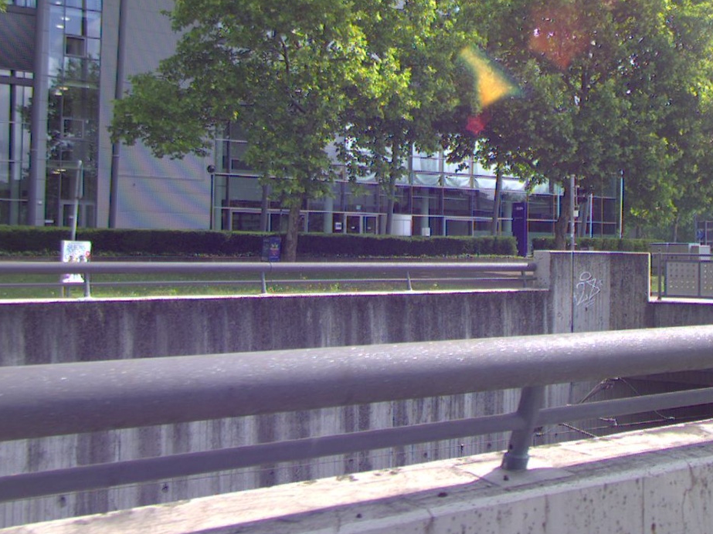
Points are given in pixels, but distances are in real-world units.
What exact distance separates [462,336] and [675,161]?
19.6 metres

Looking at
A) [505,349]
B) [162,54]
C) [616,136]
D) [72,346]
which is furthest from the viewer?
[162,54]

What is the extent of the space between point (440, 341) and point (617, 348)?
379 centimetres

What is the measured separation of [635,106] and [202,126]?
50.8 feet

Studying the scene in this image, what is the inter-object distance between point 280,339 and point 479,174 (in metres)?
46.5

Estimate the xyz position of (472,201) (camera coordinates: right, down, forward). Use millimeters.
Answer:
(9688, -5266, 62813)

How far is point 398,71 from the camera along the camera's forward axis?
21.3 meters

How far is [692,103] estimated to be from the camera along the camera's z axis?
28212 millimetres

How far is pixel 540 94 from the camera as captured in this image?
26145 mm

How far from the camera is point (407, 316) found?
11138 mm

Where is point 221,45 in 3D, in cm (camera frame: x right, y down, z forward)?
(-423, -667, 2361)

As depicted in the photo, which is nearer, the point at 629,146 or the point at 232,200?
the point at 629,146

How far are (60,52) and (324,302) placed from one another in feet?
96.1

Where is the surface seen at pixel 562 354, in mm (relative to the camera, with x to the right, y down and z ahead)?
(3458, 1410, 12738)

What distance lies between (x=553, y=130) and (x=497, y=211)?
30.4m

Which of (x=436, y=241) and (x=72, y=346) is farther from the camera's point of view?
(x=436, y=241)

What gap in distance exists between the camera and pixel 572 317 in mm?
12746

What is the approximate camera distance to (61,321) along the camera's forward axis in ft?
29.2

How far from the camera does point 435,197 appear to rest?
61127 millimetres

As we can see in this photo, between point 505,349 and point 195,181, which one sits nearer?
point 505,349

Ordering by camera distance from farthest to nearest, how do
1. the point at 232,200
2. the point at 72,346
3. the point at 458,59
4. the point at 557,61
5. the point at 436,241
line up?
the point at 232,200, the point at 436,241, the point at 557,61, the point at 458,59, the point at 72,346

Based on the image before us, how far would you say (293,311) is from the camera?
10309mm

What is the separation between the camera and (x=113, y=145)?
44.7 meters
